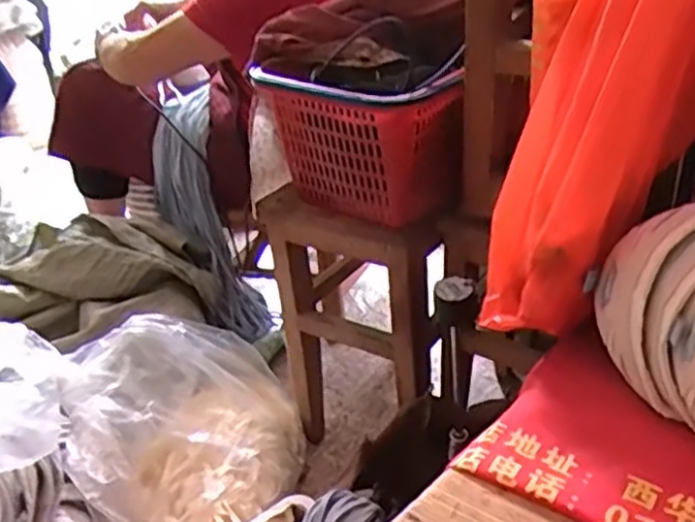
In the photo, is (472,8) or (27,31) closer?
(472,8)

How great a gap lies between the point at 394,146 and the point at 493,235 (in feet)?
0.850

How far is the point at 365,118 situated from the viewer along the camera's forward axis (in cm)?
82.3

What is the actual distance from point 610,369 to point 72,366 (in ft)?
2.525

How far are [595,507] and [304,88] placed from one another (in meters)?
0.566

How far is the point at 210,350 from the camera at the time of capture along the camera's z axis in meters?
1.102

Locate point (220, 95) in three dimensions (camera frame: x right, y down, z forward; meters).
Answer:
(-0.232, -0.303, 1.353)

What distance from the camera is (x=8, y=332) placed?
980mm

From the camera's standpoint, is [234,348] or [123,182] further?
[123,182]

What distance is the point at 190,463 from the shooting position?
99.9cm

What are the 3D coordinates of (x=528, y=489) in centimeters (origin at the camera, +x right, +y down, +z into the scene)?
(11.3, 14.2, 44.3)

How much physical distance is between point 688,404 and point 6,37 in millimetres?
2560

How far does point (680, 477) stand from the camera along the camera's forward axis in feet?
1.451

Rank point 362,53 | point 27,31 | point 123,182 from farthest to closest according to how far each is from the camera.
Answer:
point 27,31 > point 123,182 > point 362,53

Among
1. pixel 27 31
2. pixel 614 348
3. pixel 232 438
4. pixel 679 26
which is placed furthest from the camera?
pixel 27 31

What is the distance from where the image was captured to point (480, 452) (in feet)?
1.567

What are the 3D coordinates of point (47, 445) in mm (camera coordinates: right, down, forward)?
(-331, 204, 824)

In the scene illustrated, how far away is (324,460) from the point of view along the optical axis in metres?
1.107

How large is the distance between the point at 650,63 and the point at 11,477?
2.343 ft

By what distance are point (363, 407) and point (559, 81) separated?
802 millimetres

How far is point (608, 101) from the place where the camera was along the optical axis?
463 millimetres

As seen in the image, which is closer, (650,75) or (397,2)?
(650,75)

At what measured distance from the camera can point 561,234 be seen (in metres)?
0.492
